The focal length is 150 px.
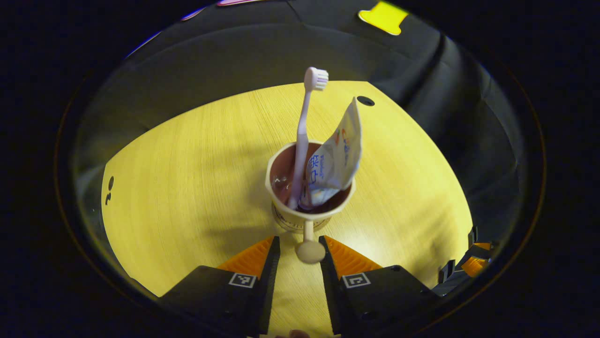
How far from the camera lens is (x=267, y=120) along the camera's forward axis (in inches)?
11.35

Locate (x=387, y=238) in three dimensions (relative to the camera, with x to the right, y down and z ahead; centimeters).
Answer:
(15.0, 12.6, 20.0)

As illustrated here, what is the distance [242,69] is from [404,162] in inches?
16.61

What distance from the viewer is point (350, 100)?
0.342 m

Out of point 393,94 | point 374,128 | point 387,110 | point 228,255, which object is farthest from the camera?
point 393,94

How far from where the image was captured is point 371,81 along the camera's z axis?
0.386 meters

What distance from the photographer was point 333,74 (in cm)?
33.4

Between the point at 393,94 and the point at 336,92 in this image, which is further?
the point at 393,94

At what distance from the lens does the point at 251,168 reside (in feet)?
0.785

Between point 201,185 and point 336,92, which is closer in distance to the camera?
point 201,185

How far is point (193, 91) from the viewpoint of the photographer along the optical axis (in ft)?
0.746

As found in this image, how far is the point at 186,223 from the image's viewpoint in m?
0.185

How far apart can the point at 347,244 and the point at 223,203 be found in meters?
0.203

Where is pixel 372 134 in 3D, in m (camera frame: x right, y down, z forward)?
(0.162, -0.096, 0.293)

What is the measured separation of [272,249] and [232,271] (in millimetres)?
45

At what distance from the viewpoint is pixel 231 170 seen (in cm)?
23.5

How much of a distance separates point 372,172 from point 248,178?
217mm

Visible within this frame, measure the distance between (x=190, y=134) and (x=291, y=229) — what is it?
1.004 feet

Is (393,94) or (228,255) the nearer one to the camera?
(228,255)

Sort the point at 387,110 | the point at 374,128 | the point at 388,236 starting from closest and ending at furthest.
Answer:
the point at 388,236 → the point at 374,128 → the point at 387,110

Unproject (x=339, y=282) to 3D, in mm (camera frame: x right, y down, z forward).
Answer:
(24, 75, 65)

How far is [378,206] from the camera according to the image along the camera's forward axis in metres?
0.224

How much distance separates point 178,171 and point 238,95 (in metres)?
0.258
